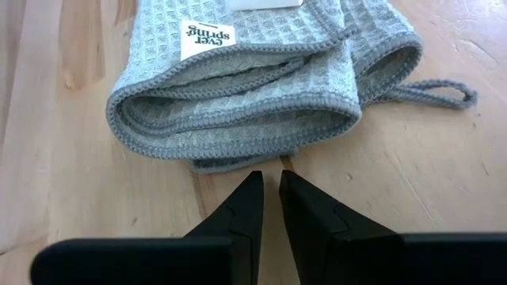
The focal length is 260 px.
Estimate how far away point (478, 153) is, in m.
0.095
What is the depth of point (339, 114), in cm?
9.3
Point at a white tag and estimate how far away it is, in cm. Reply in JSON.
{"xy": [204, 36], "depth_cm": 10.0}
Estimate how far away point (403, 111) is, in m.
0.109
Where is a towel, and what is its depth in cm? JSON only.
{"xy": [223, 109], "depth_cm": 9.5}
